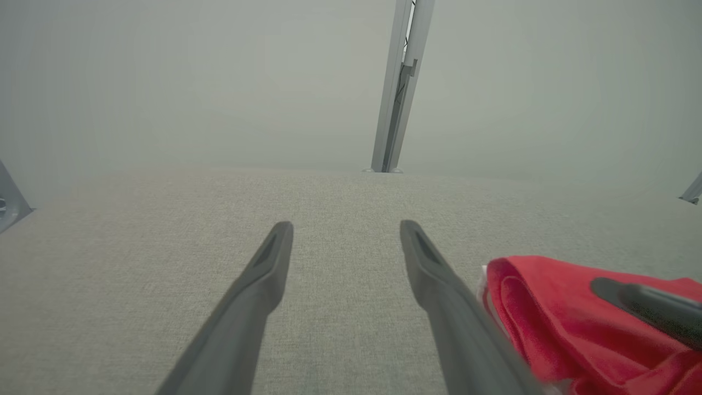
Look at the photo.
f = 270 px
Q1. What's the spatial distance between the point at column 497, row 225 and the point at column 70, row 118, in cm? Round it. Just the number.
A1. 92

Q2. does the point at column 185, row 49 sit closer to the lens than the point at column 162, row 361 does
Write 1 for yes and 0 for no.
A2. 0

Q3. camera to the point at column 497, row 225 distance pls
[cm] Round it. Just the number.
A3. 31

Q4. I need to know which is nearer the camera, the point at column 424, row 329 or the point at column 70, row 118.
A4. point at column 424, row 329

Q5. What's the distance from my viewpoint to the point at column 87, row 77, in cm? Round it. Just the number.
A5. 56

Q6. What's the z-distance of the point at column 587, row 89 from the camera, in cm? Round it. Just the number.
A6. 63

